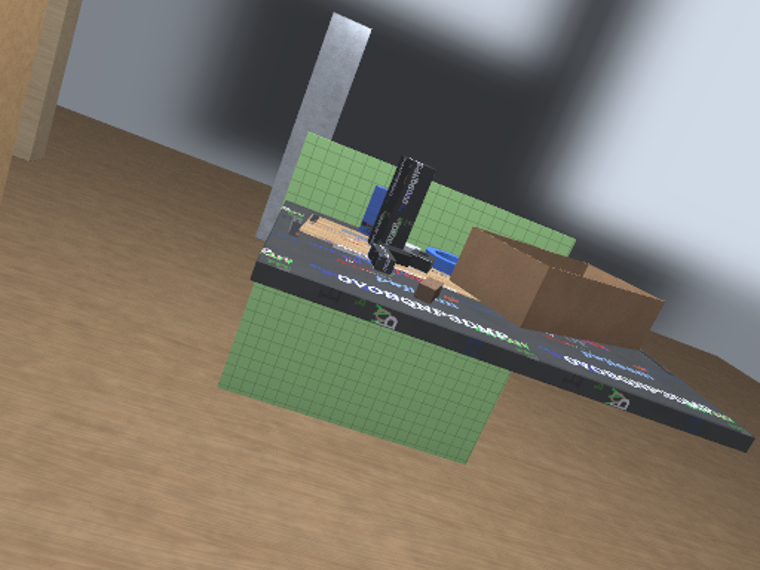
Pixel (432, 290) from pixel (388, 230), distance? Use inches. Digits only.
10
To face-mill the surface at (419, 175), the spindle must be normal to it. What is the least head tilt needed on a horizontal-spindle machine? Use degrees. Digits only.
0
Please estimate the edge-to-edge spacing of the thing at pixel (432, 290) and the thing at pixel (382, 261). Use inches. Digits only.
2
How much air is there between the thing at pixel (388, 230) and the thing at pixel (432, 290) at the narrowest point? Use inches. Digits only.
7
